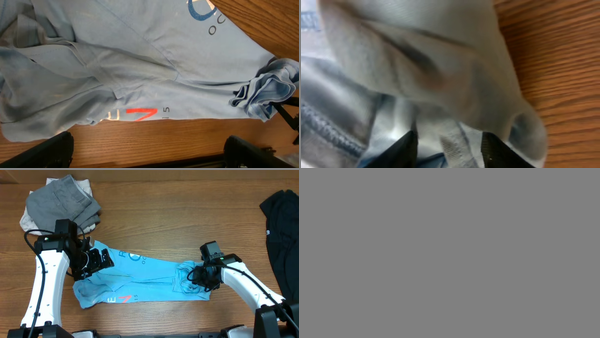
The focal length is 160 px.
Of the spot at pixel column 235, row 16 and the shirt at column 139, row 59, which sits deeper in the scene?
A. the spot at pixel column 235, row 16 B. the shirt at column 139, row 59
A
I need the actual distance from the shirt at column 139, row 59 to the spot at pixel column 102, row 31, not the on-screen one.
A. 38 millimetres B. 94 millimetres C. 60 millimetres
C
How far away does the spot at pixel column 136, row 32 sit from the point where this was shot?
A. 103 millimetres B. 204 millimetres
B
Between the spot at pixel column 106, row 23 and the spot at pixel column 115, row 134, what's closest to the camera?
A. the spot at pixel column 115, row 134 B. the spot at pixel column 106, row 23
B
